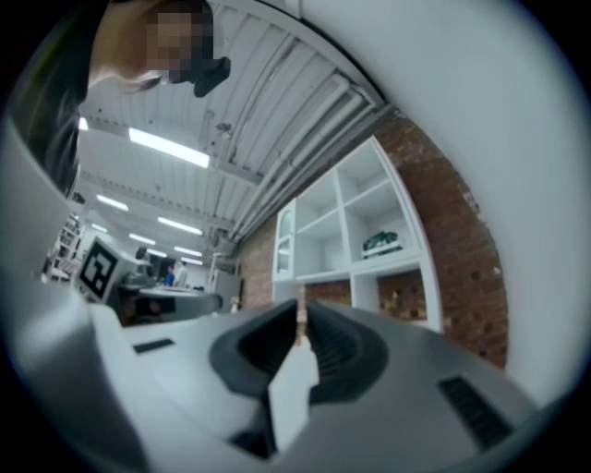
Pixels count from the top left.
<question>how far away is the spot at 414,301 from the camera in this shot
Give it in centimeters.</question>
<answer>around 52.1 cm</answer>
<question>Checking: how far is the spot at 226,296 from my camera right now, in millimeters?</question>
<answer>around 2513 mm</answer>
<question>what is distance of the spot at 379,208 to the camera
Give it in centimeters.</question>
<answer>around 66.0 cm</answer>
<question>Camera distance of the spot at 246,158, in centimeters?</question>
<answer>around 185.5 cm</answer>
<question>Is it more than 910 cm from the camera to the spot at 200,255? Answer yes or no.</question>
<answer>no</answer>
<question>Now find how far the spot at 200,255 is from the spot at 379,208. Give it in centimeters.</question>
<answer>around 694.4 cm</answer>
